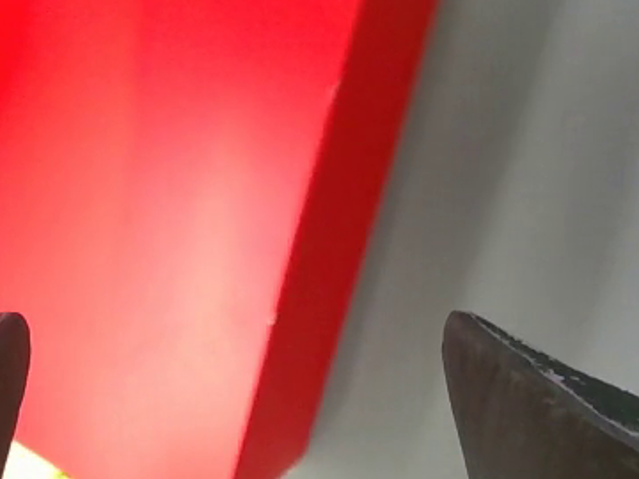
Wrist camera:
Question: how much distance between gripper fingers and the red lid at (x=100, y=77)
Answer: About 102 mm.

